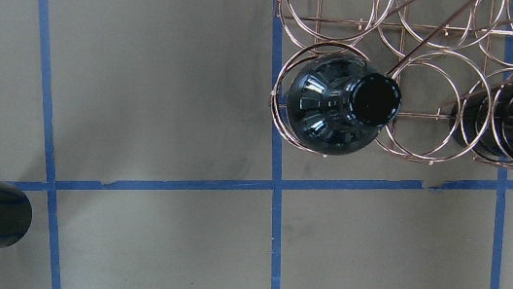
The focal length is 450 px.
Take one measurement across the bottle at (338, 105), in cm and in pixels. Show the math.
Real span ≈ 7.0 cm
Edge pixels: (310, 148), (367, 63)
Apparent span = √((367 − 310)² + (148 − 63)²) = 102 px
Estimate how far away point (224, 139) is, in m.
0.483
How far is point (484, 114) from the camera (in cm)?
38.5
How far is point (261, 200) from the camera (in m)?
0.490
